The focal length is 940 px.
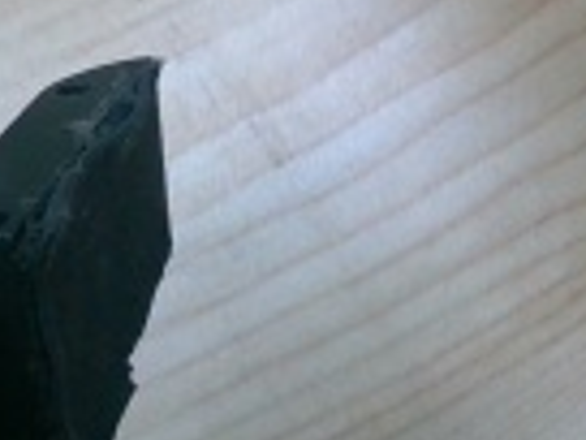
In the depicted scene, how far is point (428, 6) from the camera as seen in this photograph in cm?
18.7

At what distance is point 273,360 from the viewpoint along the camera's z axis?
16.1 centimetres

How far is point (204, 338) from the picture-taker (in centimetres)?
16.3

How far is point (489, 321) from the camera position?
0.162 metres

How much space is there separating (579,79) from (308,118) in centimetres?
5.4

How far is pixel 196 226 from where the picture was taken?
17.0 centimetres

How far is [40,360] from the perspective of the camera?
72 millimetres

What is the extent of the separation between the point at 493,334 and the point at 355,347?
2.4 cm

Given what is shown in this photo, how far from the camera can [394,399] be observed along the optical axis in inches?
6.21

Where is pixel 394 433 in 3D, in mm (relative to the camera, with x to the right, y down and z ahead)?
(17, 35, 156)

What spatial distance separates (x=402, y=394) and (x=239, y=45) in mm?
75

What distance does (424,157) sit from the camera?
17.4cm

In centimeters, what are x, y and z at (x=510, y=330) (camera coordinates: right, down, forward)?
(3.8, 1.9, 16.2)

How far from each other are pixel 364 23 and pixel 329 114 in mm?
22

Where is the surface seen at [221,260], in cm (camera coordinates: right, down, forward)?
(-1.2, 0.7, 16.8)

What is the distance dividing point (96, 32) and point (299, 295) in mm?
67

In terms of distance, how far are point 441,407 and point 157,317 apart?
1.99 inches

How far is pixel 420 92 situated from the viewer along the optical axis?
0.589ft
